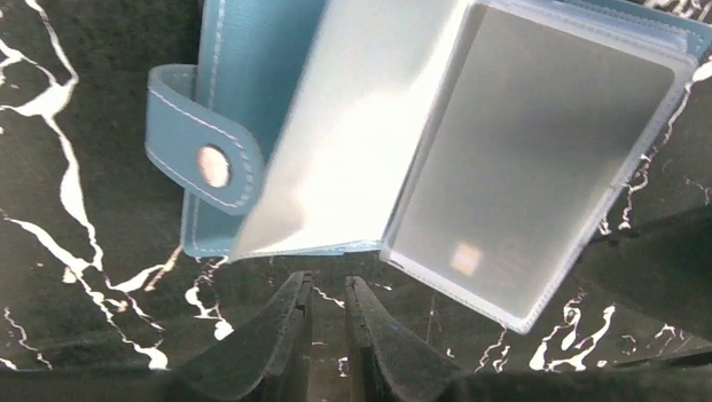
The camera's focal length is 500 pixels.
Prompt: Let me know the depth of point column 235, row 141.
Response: 11.1 centimeters.

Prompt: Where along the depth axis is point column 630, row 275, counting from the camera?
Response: 14.3 centimeters.

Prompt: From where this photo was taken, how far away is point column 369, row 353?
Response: 8.6 centimeters.

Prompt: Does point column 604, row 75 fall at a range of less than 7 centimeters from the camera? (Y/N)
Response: N.

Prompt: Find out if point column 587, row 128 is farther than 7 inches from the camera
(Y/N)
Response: N.

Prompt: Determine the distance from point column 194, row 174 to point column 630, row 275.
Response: 12.3 centimeters.

